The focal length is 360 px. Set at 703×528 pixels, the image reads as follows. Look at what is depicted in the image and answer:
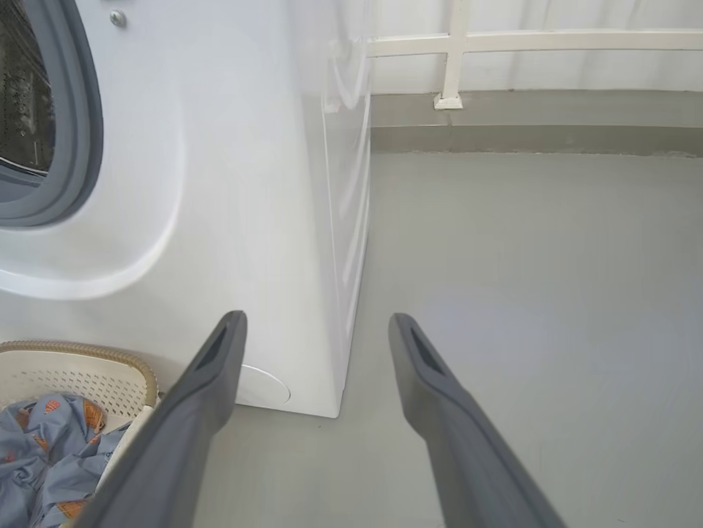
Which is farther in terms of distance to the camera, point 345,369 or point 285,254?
point 345,369

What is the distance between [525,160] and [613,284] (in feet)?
1.280

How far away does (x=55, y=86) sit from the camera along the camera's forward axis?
0.196 meters

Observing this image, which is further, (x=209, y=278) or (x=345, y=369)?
(x=345, y=369)

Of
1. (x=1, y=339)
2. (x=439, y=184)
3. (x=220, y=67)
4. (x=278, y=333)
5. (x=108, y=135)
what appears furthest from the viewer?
(x=439, y=184)

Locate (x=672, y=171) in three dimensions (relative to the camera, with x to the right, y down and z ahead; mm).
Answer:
(685, -198, 814)

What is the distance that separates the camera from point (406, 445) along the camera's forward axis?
43.5 centimetres

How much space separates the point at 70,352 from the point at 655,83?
4.406ft

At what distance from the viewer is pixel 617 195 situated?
76.2cm

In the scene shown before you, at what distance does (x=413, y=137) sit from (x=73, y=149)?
0.790 metres

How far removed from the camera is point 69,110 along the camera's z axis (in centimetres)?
20.7

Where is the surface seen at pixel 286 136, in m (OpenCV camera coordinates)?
(-0.034, -0.069, 0.190)

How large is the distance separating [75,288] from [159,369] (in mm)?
144

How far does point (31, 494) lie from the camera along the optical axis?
34.7cm

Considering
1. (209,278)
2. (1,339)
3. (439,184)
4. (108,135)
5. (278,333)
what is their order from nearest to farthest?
(108,135)
(209,278)
(278,333)
(1,339)
(439,184)

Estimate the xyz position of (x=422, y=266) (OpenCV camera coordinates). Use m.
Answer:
(0.125, 0.005, 0.646)

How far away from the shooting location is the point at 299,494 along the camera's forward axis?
0.399 meters

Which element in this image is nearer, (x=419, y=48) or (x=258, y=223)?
(x=258, y=223)

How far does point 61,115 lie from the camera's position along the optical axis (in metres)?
0.210

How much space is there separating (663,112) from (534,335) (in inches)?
28.03

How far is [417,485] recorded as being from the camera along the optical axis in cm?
40.5

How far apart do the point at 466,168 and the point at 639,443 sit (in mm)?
619

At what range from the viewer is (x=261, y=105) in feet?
0.589
